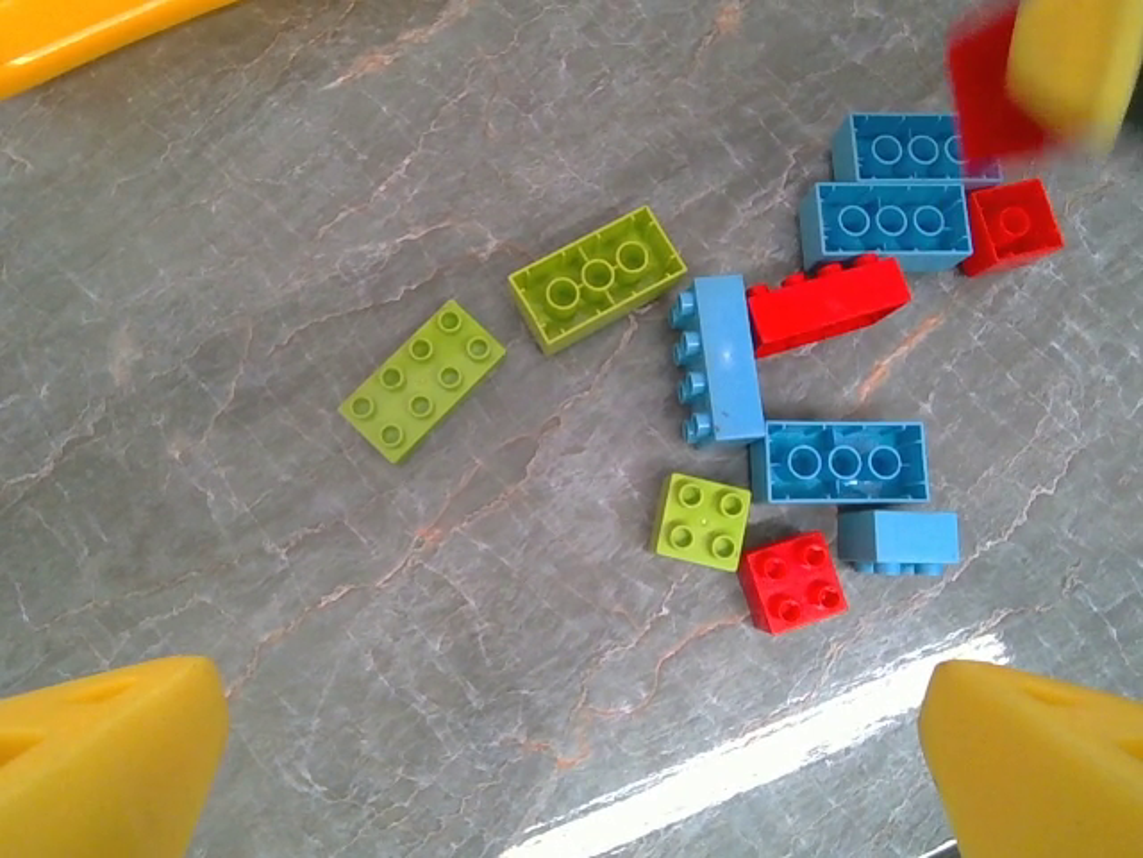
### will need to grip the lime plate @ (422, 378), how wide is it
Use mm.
32 millimeters

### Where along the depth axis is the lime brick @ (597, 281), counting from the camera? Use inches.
11.3 inches

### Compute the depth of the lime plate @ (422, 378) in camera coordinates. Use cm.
27.9 centimeters

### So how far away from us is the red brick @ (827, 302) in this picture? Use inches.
10.6 inches

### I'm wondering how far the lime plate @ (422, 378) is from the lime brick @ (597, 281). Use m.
0.081 meters

